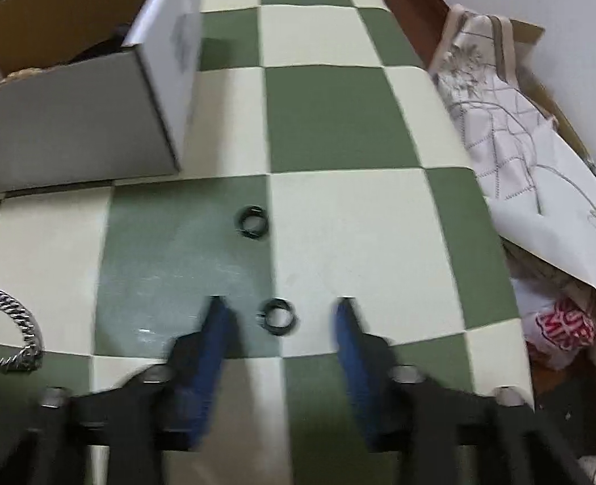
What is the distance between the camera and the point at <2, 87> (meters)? 0.087 meters.
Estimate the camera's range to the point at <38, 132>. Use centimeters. 11.4 centimeters.
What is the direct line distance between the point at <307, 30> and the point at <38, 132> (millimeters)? 184 millimeters.
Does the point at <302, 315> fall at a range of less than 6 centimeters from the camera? No.
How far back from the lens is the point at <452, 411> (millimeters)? 67 millimeters.
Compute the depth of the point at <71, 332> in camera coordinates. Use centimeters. 12.2 centimeters.
